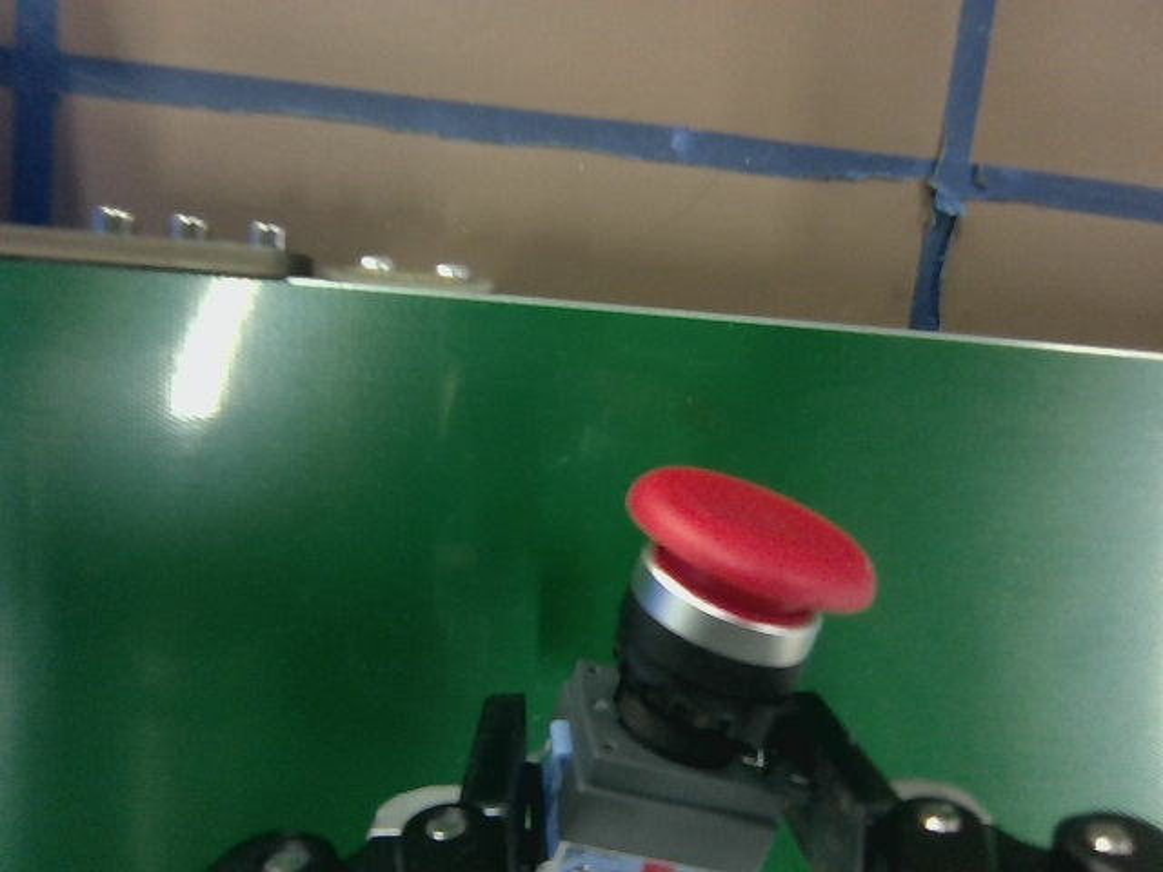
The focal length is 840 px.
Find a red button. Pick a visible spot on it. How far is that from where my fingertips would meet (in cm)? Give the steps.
Where the fingertips would meet: at (651, 740), depth ~ 16.0 cm
Red button: at (753, 553), depth ~ 13.9 cm
Ahead = object depth - fingertip depth = 13.9 - 16.0 = -2.1 cm
Right of the fingertips ~ 1.5 cm
Down from the fingertips ~ -3.9 cm
Total distance = sqrt(ahead**2 + right**2 + down**2) = sqrt((-2.1)**2 + 1.5**2 + (-3.9)**2) = 4.7 cm
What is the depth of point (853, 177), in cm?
25.0
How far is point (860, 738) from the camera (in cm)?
19.5
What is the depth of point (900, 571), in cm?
19.0
